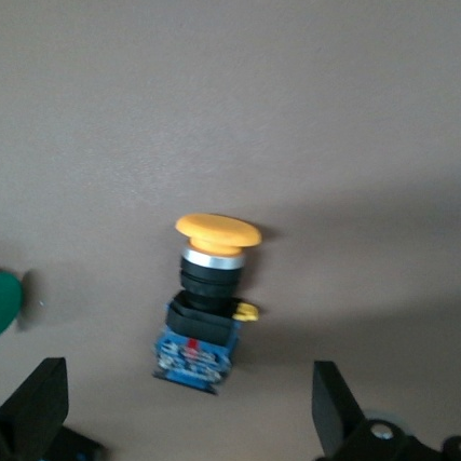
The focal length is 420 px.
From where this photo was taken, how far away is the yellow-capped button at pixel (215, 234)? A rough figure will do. 19 cm
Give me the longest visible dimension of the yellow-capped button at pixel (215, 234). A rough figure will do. 4 cm
